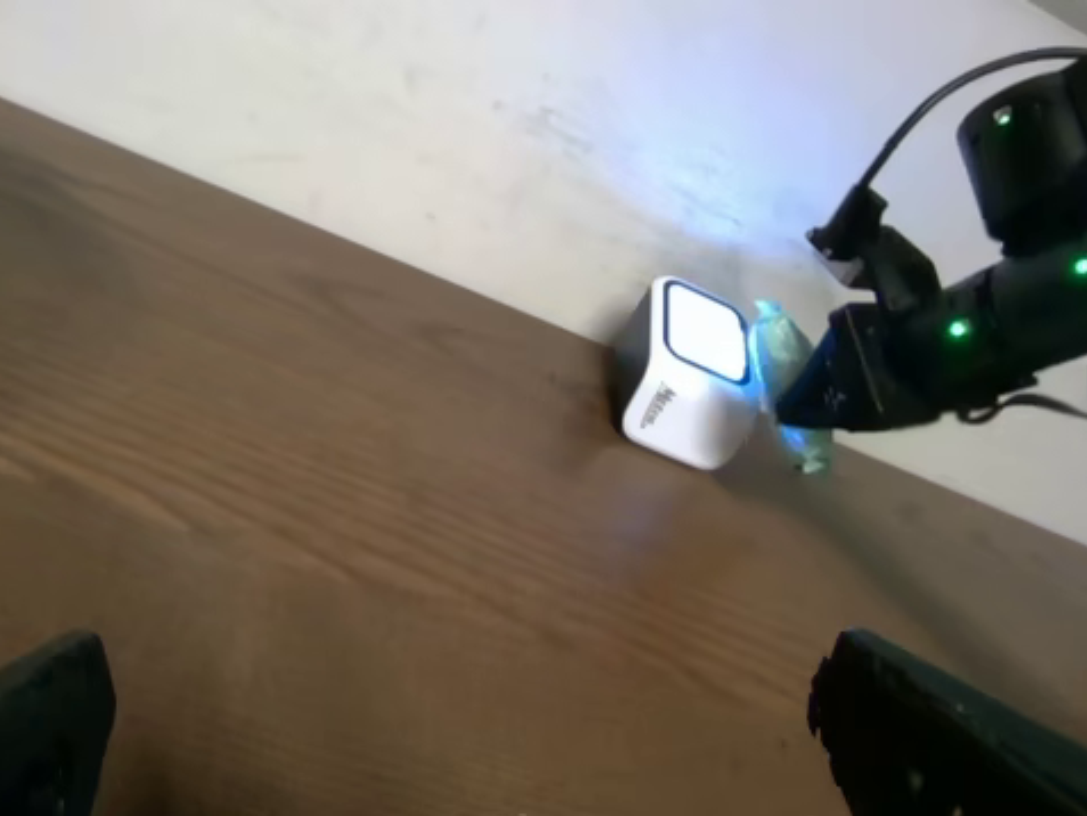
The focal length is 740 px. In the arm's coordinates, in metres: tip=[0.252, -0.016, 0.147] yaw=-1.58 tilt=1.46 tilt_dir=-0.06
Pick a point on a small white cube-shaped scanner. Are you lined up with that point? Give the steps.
Small white cube-shaped scanner: at (684, 397)
Going straight down, the gripper lands: below the image
Offset right in the image: about 0.215 m
Offset up in the image: about 0.366 m
Image right, in the arm's axes = (cos(yaw), sin(yaw)) = (cos(-1.58), sin(-1.58)) = (-0.009, -1.000)
Image up, in the arm's axes = (-sin(yaw), cos(yaw)) = (1.000, -0.009)
Move = offset right * image right + offset up * image up = 0.215 * (-0.009, -1.000) + 0.366 * (1.000, -0.009) = (0.364, -0.218) m
Target = tip + move = (0.252, -0.016) + (0.364, -0.218) = (0.616, -0.234) m
Length of the move = sqrt(0.364^2 + (-0.218)^2) = 0.424 m
Lined up (within 0.02 m)? 0.424 >= 0.02, so no
